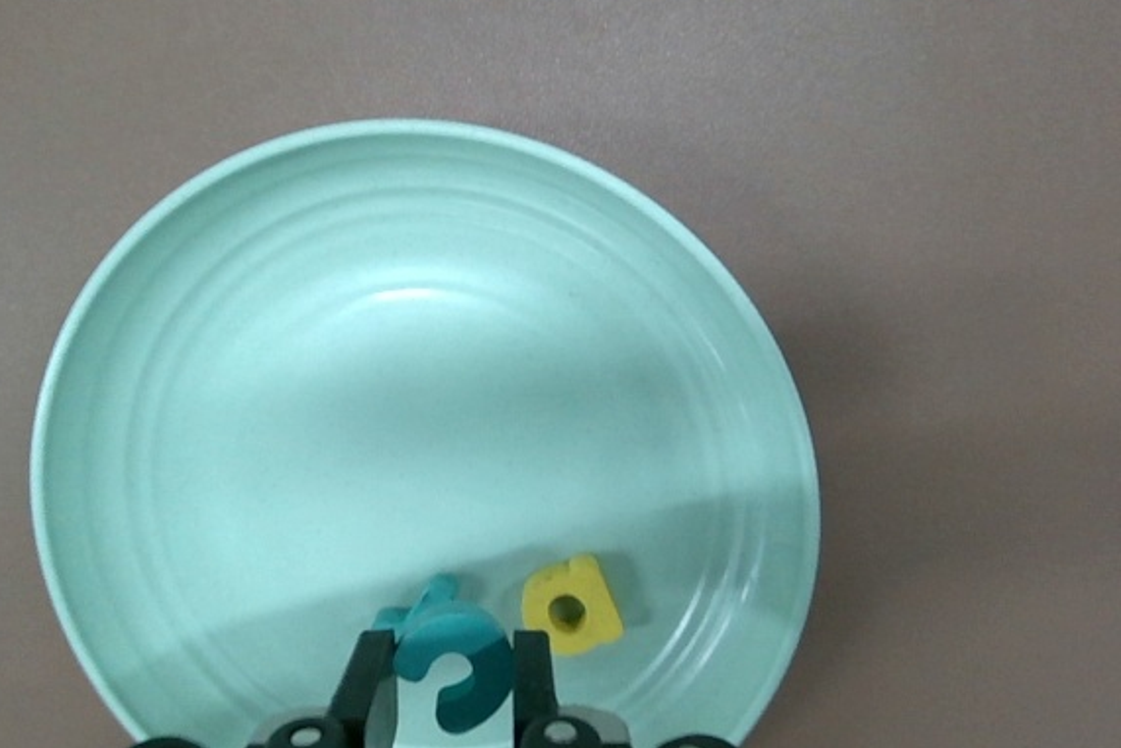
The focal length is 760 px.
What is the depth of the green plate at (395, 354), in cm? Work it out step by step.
Real span ≈ 19.0 cm
Edge pixels: (33, 442), (807, 431)
Span in the image = sqrt((807 - 33)^2 + (442 - 431)^2) = 774 px
Distance = focal length * real span / span in the image = 760 * 19.0 / 774 = 18.7 cm
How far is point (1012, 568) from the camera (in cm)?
20.5
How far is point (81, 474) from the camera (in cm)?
19.9
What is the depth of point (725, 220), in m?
0.194
